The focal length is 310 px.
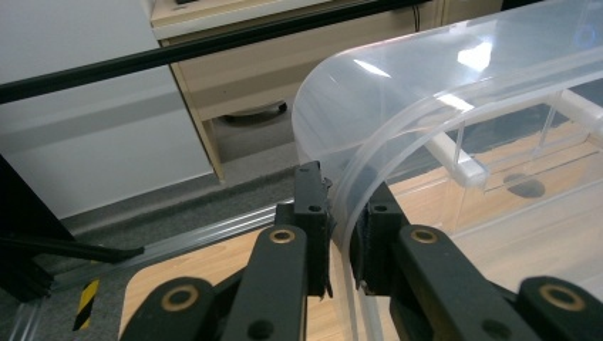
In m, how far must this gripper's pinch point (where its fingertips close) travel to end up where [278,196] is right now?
1.277

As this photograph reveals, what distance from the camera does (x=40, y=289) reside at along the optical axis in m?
1.101

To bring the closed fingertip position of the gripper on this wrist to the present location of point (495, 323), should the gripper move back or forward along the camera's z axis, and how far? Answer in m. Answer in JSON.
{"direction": "back", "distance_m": 0.065}

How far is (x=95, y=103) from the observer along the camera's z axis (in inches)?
43.95

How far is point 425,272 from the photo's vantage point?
0.198ft

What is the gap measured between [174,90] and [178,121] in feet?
0.432

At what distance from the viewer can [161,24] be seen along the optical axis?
1058 millimetres

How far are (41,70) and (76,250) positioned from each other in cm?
62.5

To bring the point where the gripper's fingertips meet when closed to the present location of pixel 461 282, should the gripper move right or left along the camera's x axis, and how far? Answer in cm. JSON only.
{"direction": "right", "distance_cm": 2.0}

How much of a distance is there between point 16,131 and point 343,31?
4.223ft

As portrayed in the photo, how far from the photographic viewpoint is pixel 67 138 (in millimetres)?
1154

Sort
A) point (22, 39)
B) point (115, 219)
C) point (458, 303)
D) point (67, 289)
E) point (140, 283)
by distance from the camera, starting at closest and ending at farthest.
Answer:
point (458, 303) < point (140, 283) < point (22, 39) < point (67, 289) < point (115, 219)

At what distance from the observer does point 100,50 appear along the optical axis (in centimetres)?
103.0

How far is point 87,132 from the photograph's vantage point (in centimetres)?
116.6

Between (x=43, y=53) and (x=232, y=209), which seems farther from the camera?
(x=232, y=209)

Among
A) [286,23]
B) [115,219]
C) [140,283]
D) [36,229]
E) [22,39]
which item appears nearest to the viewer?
[140,283]

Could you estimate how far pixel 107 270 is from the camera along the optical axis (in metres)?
1.171

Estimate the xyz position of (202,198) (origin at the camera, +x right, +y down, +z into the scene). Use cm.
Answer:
(-46.2, 13.1, 143.5)

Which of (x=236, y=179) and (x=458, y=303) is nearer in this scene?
(x=458, y=303)

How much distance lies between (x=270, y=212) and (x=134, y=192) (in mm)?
629

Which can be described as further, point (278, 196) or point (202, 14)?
point (278, 196)

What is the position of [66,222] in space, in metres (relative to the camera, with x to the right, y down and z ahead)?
(-1.036, 0.230, 1.345)

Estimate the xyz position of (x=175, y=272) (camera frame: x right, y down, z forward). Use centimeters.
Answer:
(-16.4, 13.3, 40.0)

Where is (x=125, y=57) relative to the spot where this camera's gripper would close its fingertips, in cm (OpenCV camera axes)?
(-47.1, -30.2, 68.9)

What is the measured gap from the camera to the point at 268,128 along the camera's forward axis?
5.959 ft

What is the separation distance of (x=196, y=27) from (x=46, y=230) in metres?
0.873

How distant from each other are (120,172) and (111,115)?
0.264m
